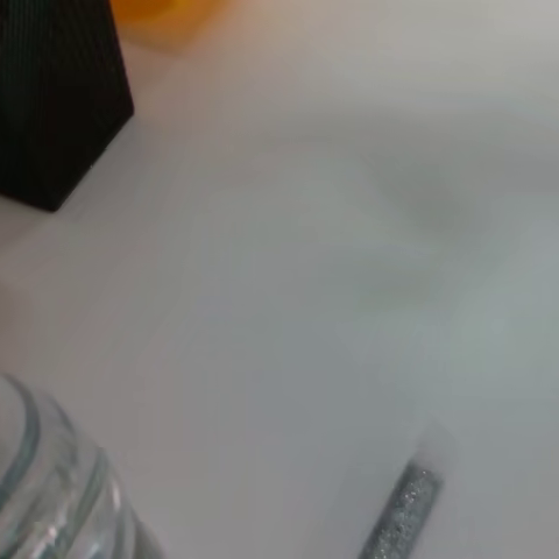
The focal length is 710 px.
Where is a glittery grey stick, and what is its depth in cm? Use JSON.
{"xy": [403, 518], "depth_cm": 24.2}
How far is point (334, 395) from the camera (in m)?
0.27
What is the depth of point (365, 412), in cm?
27.0
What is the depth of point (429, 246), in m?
0.32
